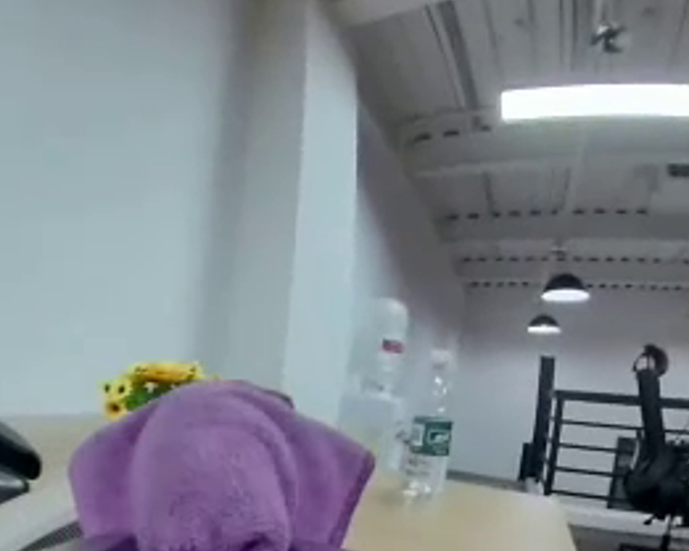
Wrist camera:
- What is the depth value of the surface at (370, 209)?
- 301.8 cm.
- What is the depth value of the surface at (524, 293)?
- 553.7 cm.
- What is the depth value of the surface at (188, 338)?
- 121.7 cm.
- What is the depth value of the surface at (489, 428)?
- 520.6 cm.
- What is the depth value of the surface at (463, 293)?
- 584.9 cm.
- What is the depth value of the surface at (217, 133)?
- 142.9 cm.
